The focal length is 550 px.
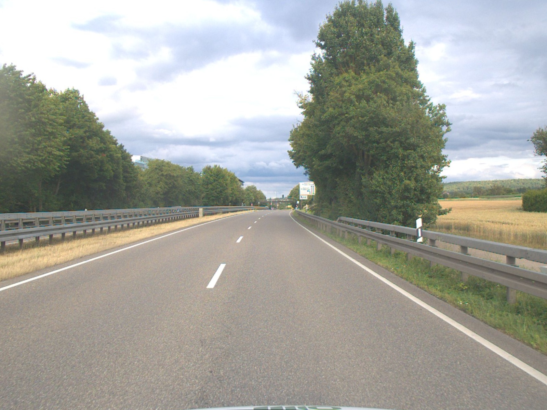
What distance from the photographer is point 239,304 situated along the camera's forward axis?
8.52m

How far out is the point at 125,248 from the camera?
17.9 m

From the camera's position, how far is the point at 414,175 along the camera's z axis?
945 inches

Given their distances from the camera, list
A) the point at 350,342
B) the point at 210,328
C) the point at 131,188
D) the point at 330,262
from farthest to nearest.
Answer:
the point at 131,188, the point at 330,262, the point at 210,328, the point at 350,342

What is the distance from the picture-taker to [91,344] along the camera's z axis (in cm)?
597

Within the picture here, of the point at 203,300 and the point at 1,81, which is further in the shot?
the point at 1,81

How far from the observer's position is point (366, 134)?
26.7 metres

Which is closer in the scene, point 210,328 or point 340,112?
point 210,328

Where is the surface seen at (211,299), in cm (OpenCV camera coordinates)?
(-100, 144, 885)

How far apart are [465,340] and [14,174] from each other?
46248 millimetres

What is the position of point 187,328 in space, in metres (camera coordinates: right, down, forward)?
(-1.04, 1.43, 6.71)

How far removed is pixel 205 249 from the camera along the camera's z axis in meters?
18.1

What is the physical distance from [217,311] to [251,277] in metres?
3.62

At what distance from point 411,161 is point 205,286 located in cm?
1610

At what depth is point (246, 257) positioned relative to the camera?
15.5 metres

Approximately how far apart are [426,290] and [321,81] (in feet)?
78.6

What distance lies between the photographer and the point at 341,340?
20.5 feet

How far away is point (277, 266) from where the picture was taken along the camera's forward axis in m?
13.4

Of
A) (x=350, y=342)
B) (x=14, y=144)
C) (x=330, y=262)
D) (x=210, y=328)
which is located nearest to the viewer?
(x=350, y=342)

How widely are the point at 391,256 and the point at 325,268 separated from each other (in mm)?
3854

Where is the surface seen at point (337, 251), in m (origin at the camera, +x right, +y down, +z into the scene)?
(2.06, 1.43, 17.79)

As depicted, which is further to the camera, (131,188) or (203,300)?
(131,188)

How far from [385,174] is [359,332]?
20.3 meters
